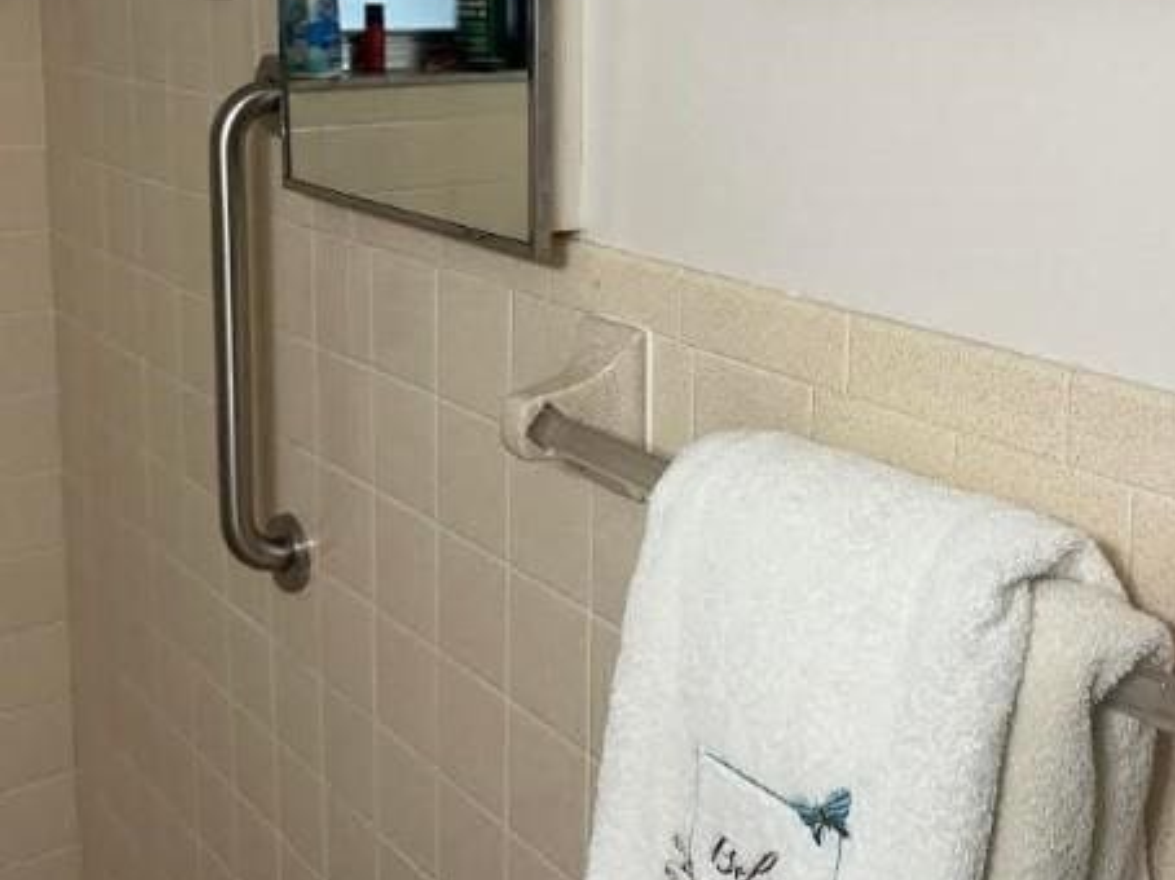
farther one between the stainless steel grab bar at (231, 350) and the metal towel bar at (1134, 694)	the stainless steel grab bar
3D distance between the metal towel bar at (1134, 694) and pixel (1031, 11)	0.42 m
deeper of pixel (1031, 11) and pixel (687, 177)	pixel (687, 177)
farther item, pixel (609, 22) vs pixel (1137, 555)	pixel (609, 22)
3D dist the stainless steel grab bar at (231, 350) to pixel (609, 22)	0.63 m
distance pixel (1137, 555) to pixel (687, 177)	0.46 m
